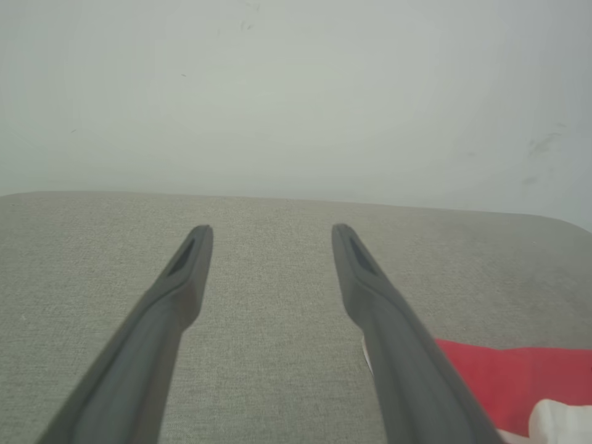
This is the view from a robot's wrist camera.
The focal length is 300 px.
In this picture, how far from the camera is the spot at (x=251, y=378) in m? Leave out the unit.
0.231
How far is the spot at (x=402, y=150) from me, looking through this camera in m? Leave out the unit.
0.676
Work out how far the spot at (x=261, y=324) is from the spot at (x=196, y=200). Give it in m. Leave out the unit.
0.264
